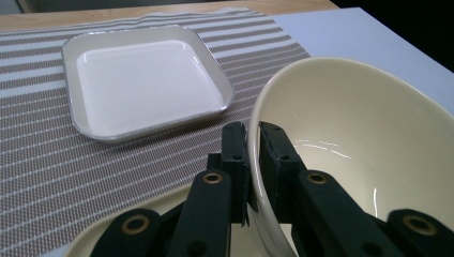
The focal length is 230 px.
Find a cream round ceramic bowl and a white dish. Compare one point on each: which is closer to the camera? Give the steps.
Cream round ceramic bowl: pixel (369, 131), depth ≈ 12.6 cm
White dish: pixel (149, 82), depth ≈ 25.4 cm
Comparison: 12.6 < 25.4
Closer to the camera: cream round ceramic bowl
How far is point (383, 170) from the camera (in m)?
0.128
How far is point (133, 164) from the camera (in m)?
0.196
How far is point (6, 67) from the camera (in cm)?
23.2
